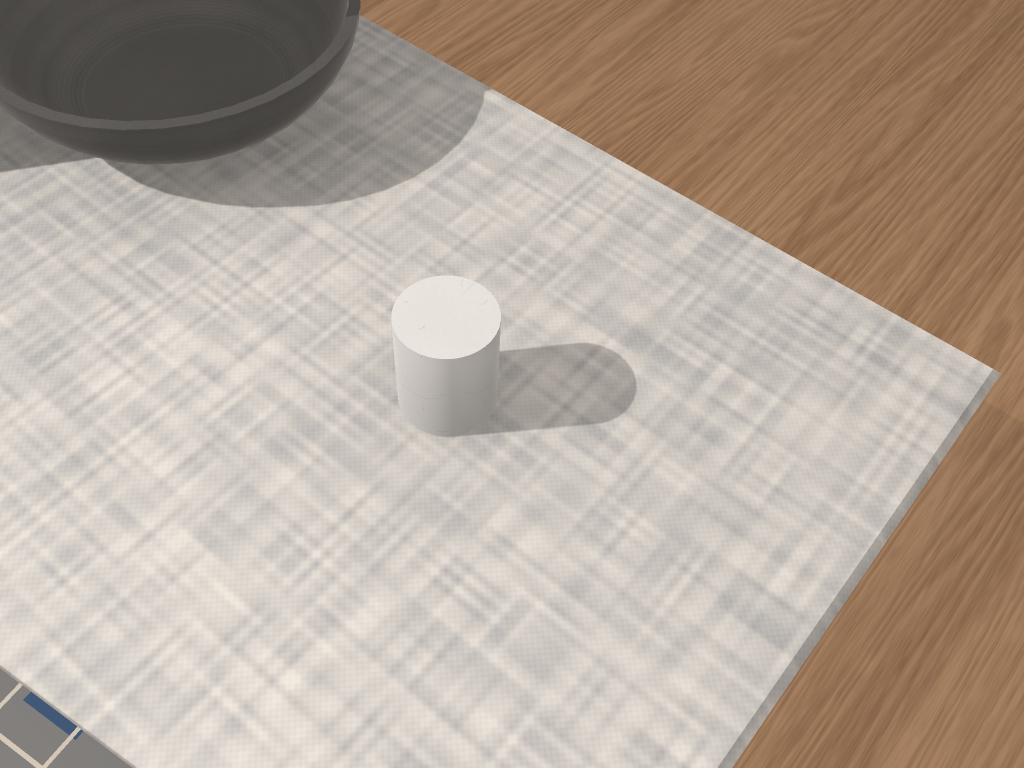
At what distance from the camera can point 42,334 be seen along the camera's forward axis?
0.231 metres

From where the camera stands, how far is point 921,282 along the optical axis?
1451mm

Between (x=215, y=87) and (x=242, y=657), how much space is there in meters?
0.159

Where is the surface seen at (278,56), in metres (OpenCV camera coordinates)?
(-0.064, -0.090, 0.286)

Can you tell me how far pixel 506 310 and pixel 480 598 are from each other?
72 mm

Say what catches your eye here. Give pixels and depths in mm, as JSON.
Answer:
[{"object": "cap", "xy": [446, 354], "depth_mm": 198}]

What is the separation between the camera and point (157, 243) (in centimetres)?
24.9

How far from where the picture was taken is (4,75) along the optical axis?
257mm

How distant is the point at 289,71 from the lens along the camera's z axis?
0.282 m

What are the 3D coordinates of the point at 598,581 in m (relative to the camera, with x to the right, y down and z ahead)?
(0.017, 0.038, 0.201)

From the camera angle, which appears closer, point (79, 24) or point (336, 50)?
point (336, 50)

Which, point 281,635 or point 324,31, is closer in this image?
point 281,635

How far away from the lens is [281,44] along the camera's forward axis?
0.944 ft

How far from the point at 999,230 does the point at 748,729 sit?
4.985ft

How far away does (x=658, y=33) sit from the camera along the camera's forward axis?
69.86 inches

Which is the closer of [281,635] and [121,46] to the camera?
[281,635]

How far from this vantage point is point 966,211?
1.541 m

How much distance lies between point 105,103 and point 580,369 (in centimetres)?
14.6
